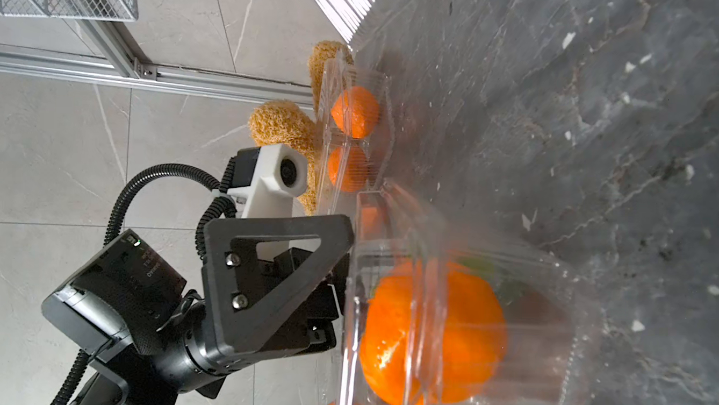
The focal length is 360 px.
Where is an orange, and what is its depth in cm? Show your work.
Location: (356, 107)
Edge pixels: (337, 98), (376, 124)
Apparent span = √((376 − 337)² + (124 − 98)²) = 47 px
True span ≈ 5.8 cm
Depth = focal length × true span ÷ apparent span = 360 × 5.8 ÷ 47 = 44.4 cm
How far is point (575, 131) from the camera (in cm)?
14.9
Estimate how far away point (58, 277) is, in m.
0.678
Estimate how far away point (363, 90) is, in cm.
42.8
